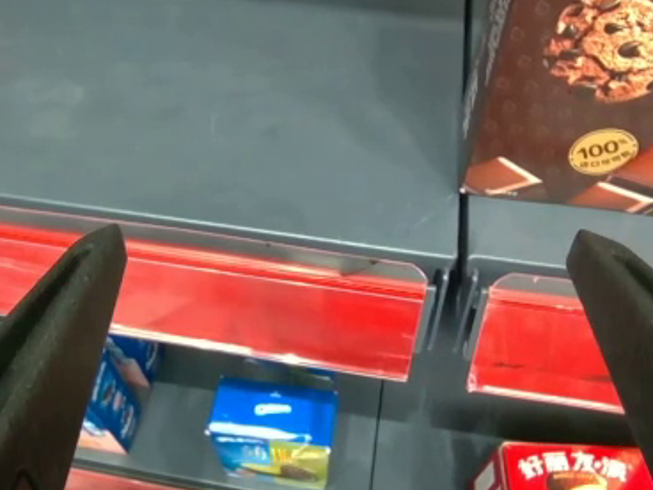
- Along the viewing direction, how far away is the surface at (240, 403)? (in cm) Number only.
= 45.5
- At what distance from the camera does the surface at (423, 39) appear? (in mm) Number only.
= 265
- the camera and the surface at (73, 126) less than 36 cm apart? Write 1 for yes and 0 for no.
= 1
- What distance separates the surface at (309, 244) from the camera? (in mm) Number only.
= 201
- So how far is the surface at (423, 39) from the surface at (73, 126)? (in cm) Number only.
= 15.7
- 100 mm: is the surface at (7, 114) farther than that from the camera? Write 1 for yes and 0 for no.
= 1
